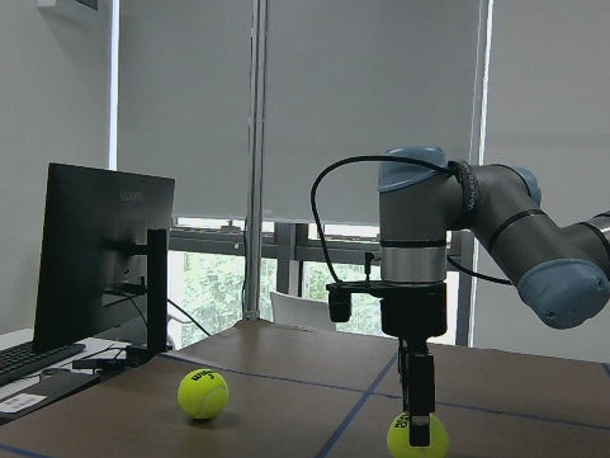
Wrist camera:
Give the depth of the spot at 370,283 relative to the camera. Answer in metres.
~0.661 m
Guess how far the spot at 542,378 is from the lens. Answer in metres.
~1.063 m
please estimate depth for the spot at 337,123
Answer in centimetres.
~248.2 cm
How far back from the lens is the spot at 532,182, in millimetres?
~676 mm
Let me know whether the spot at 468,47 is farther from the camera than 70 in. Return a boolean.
True
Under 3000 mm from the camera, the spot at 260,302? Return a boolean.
True
